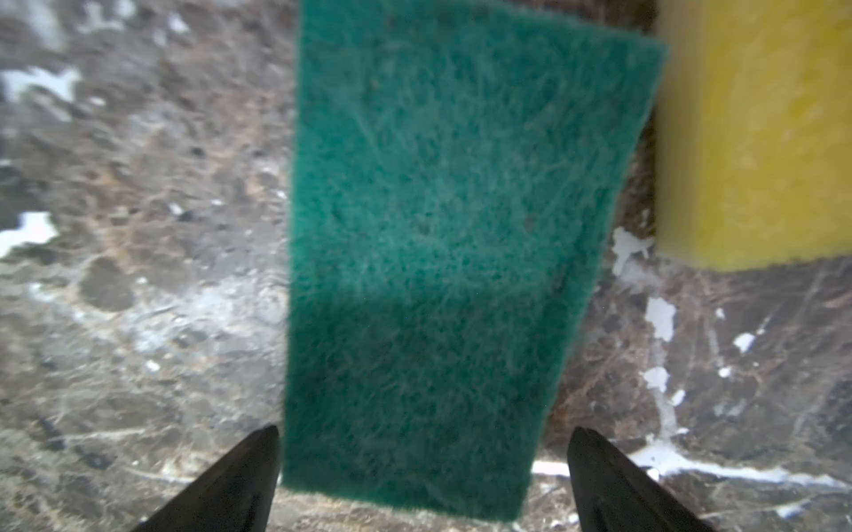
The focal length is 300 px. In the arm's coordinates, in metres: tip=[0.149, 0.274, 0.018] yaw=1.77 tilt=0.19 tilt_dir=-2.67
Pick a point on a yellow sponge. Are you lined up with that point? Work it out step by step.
Yellow sponge: pixel (755, 138)
Where the gripper would land: (419, 446)
Error right in the picture: about 0.066 m
Error up in the picture: about 0.083 m
Picture right, in the arm's axes = (cos(yaw), sin(yaw)) = (cos(1.77), sin(1.77)) = (-0.198, 0.980)
Picture up, in the arm's axes = (-sin(yaw), cos(yaw)) = (-0.980, -0.198)
Move = error right * picture right + error up * picture up = 0.066 * (-0.198, 0.980) + 0.083 * (-0.980, -0.198) = (-0.094, 0.048) m
Goal = tip + move = (0.149, 0.274) + (-0.094, 0.048) = (0.055, 0.322) m
Length of the move = sqrt((-0.094)^2 + 0.048^2) = 0.106 m
Lined up (within 0.02 m)? 0.106 >= 0.02, so no
